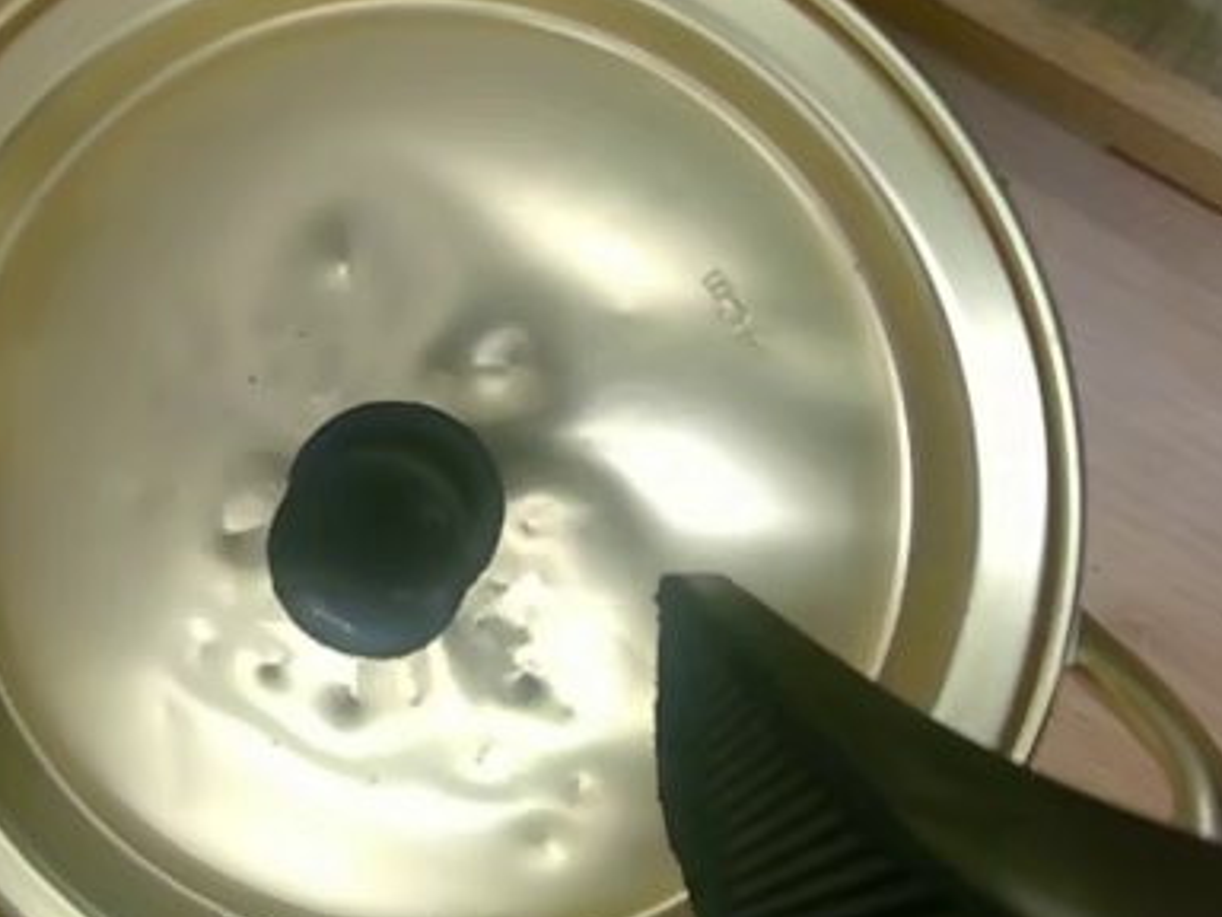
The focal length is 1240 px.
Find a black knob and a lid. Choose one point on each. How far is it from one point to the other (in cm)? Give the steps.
Black knob: at (386, 523), depth ~ 13.7 cm
Lid: at (485, 141), depth ~ 16.2 cm
Gap across the image ~ 4.8 cm
Depth gap = 16.2 - 13.7 = 2.5 cm
Total distance = sqrt(gap across the image**2 + depth gap**2) = sqrt(4.8**2 + 2.5**2) = 5.4 cm
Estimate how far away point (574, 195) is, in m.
0.161
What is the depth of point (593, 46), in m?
0.161
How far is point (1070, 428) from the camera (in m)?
0.154
